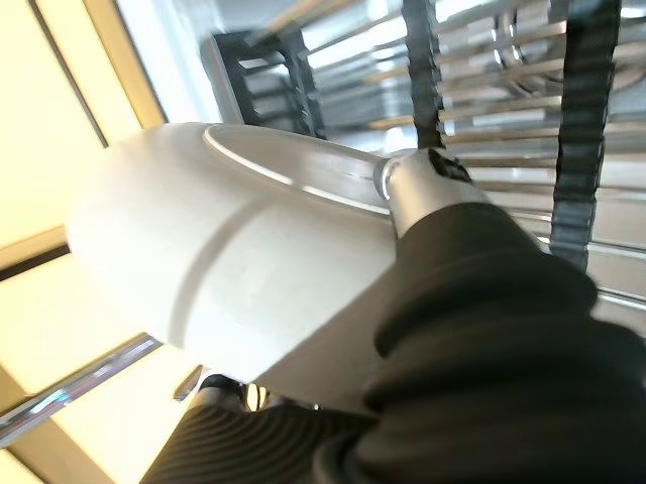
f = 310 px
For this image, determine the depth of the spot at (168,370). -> Roughly 34.9cm.
